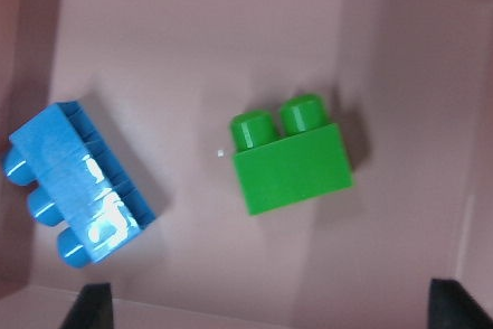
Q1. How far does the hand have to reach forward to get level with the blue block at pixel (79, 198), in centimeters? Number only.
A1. 15.4

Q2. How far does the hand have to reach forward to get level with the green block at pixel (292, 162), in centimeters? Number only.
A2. 14.4

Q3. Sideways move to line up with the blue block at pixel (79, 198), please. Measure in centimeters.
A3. left by 10.3

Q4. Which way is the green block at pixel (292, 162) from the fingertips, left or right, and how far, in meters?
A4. right by 0.024

